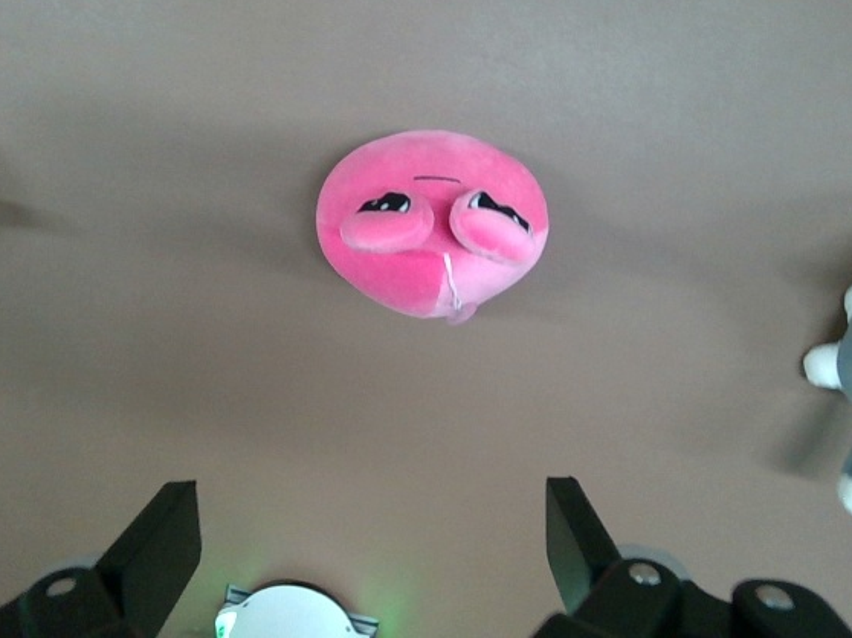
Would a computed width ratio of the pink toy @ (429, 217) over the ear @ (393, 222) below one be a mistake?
Yes.
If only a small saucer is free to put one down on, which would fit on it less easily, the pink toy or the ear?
The pink toy.
